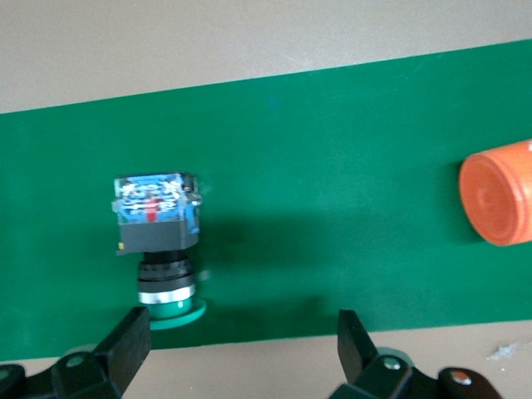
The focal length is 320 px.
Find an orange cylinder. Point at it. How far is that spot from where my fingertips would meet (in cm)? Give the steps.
Where the fingertips would meet: at (246, 318), depth ≈ 16.4 cm
Orange cylinder: at (495, 176), depth ≈ 14.5 cm
Ahead = object depth − fingertip depth = 14.5 − 16.4 = -1.9 cm
Right of the fingertips ≈ 11.4 cm
Down from the fingertips ≈ -7.1 cm
Distance = √(ahead² + right² + down²) = √((-1.9)² + 11.4² + (-7.1)²) = 13.6 cm
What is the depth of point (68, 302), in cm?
19.1
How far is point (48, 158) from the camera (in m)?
0.181
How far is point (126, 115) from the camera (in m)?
0.175
